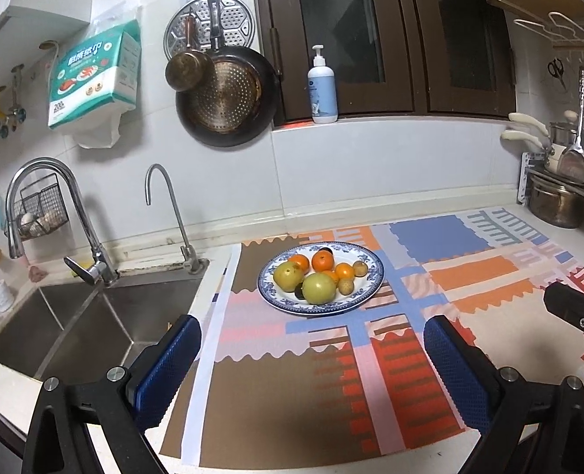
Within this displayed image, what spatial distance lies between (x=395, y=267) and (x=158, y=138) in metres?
0.581

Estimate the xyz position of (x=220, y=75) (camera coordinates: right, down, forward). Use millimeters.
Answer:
(-148, -321, 459)

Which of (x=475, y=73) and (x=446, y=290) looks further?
(x=475, y=73)

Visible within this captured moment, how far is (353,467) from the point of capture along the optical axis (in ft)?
0.582

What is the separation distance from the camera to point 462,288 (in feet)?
1.206

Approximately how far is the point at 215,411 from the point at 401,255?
41.0 centimetres

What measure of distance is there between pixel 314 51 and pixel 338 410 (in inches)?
27.56

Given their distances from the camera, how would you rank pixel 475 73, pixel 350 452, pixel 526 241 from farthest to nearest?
pixel 475 73
pixel 526 241
pixel 350 452

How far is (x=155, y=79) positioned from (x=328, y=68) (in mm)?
394

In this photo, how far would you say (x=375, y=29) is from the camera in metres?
0.509

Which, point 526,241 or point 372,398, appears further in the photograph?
point 526,241

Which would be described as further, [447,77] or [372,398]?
[447,77]

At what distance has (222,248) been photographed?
636 millimetres

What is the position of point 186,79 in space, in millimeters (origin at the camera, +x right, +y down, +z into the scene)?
(-202, -293, 420)

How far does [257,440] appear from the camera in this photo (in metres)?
0.219

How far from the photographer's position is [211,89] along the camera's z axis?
1.549 ft

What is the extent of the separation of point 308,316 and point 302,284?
58mm

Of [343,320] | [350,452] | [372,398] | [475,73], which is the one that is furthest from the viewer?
[475,73]

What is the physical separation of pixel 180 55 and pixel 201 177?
0.933 feet

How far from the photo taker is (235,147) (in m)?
0.571

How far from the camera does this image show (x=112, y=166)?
1.866 ft

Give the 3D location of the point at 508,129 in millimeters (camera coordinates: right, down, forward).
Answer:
(602, -308, 538)

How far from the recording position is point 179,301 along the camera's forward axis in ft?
1.578
